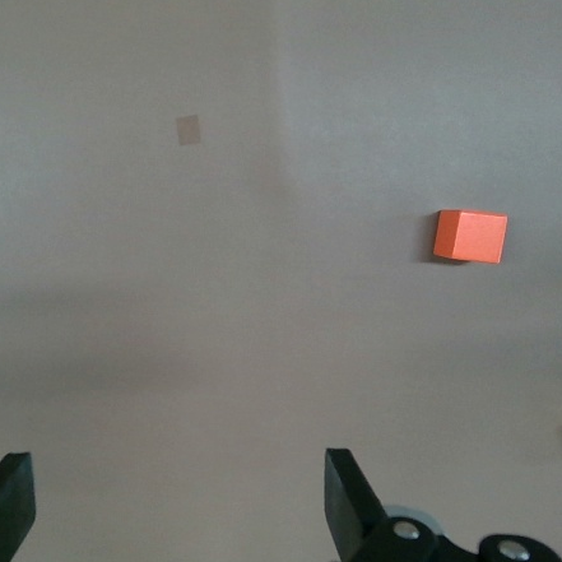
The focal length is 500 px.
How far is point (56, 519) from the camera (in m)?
0.589
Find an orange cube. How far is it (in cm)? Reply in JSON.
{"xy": [470, 236], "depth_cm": 48.6}
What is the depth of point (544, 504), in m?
0.567
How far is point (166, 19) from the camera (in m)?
0.507
